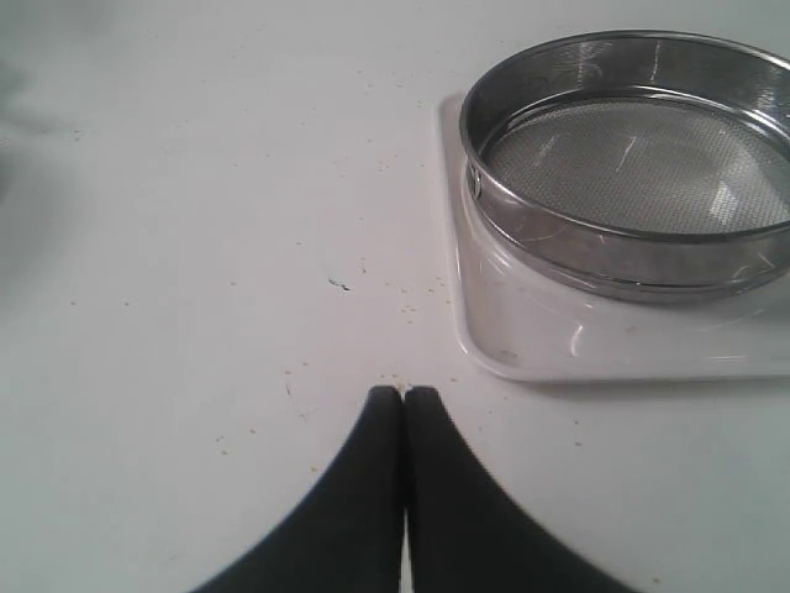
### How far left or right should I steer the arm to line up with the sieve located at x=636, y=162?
right by 5.9 in

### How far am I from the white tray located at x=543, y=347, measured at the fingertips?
7.2 in

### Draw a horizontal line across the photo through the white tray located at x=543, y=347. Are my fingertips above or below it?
below

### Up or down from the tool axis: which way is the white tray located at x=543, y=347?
down

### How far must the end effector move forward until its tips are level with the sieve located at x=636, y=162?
11.1 in

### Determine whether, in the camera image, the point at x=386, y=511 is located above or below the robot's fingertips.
below

